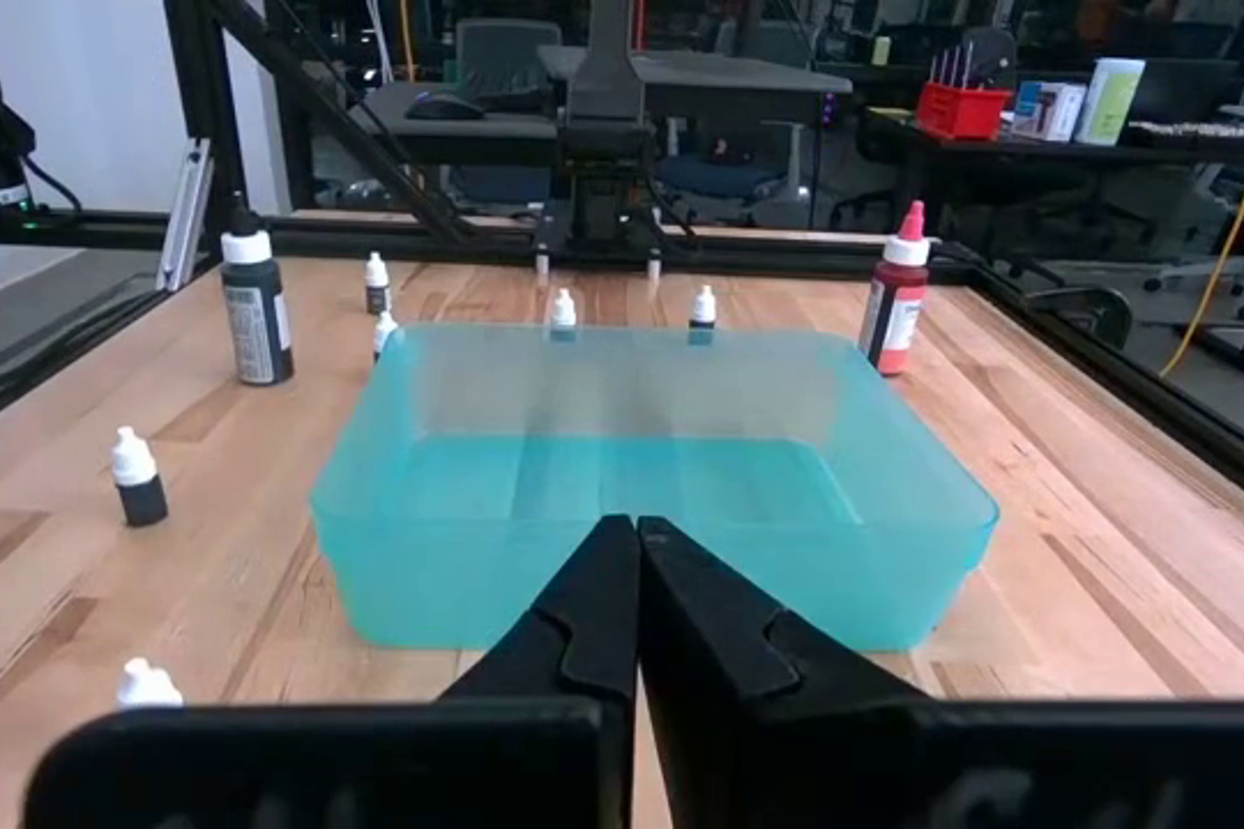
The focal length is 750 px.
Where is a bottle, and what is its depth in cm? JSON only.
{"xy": [897, 286], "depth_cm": 49.2}
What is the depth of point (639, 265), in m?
0.738
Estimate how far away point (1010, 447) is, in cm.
45.0
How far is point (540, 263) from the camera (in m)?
0.710
